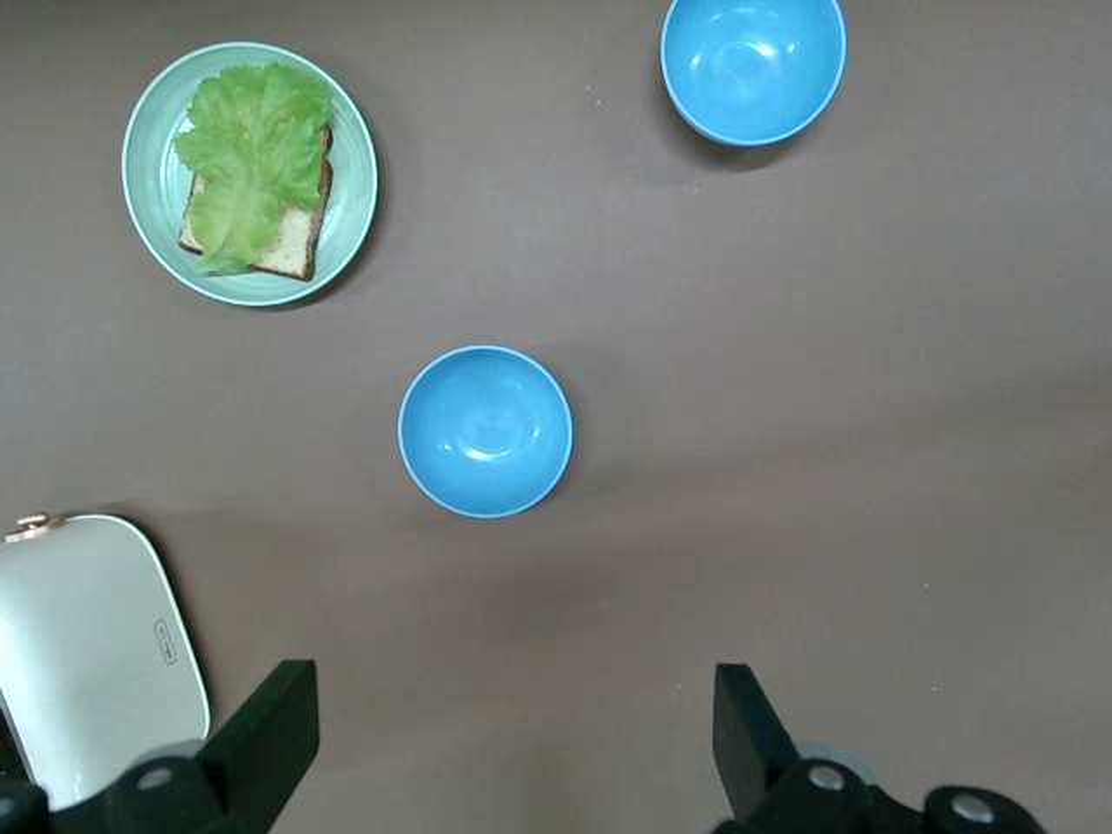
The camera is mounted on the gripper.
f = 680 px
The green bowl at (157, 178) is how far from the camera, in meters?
0.546 m
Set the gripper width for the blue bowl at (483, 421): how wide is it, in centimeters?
13.7 cm
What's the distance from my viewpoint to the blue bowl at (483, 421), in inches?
22.3 in
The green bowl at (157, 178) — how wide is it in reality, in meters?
0.204 m
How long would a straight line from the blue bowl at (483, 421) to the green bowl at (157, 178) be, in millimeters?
333 mm
